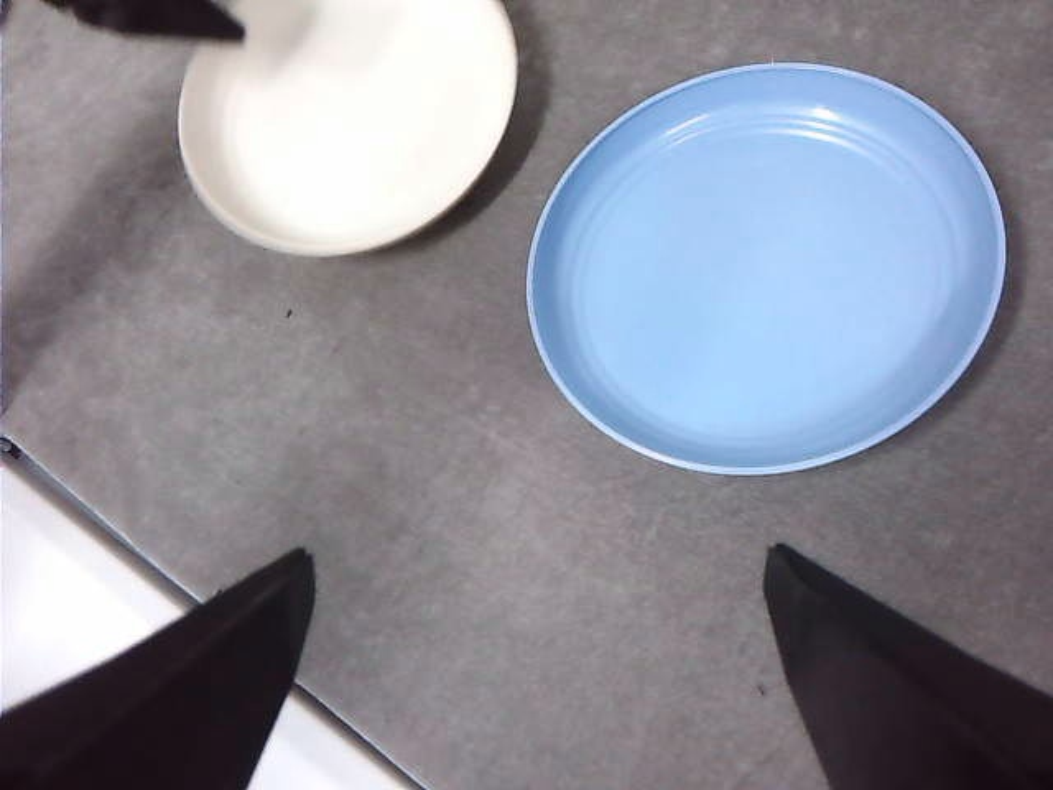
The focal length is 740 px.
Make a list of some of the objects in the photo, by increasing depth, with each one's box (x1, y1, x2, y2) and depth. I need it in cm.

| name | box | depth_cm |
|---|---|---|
| blue oval plate | [528, 64, 1005, 474] | 34.2 |
| white plate | [179, 0, 517, 255] | 45.1 |

